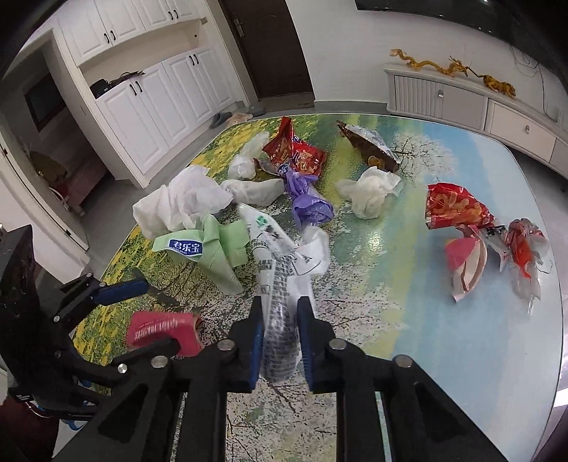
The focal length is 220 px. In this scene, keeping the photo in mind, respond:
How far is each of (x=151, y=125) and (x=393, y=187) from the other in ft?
6.523

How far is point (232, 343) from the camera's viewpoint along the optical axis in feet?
0.258

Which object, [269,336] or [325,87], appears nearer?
[269,336]

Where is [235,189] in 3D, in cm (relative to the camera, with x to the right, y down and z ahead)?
(-4.9, -6.3, 22.8)

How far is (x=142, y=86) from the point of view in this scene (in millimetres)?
1161

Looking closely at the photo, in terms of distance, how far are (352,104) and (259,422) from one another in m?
1.781

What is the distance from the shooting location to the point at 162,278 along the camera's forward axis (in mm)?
216

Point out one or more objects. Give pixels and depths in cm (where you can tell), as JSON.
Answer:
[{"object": "table", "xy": [408, 320], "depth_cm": 12.6}, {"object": "clear printed plastic bag", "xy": [280, 263]}]

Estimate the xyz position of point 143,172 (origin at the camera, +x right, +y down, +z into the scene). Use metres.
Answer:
(-1.164, -0.635, 1.516)

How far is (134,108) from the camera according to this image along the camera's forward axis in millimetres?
1209

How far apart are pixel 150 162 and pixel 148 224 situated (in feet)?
5.980

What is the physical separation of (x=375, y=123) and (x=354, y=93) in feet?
4.565

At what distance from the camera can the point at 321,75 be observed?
48.42 inches

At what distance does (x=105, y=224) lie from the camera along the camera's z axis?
153.9 centimetres

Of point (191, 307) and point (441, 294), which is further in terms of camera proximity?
point (191, 307)

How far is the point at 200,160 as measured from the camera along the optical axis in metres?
0.370

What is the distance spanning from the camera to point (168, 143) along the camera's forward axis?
1.636 m

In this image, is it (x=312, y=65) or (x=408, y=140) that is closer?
(x=408, y=140)
